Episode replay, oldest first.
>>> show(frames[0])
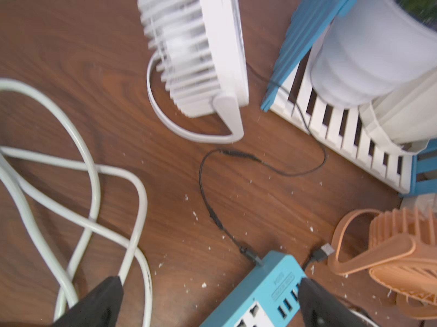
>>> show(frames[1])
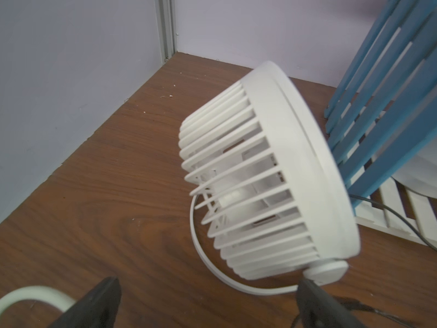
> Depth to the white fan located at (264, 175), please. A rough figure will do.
4 inches
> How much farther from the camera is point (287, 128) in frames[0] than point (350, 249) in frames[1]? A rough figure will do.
8 inches
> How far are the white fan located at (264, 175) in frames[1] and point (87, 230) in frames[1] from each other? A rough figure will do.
7 inches
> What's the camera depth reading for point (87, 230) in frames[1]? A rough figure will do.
7 inches
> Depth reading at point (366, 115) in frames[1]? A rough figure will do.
8 inches
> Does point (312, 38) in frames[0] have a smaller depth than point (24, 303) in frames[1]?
no
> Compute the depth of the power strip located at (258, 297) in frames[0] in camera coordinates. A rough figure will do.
7 inches
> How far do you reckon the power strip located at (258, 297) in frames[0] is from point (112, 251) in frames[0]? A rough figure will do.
6 inches
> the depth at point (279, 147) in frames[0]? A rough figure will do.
11 inches
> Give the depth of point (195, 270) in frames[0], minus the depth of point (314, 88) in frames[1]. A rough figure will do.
-9 inches
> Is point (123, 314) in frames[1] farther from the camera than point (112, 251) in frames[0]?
no
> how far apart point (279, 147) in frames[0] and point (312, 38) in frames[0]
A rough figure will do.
5 inches
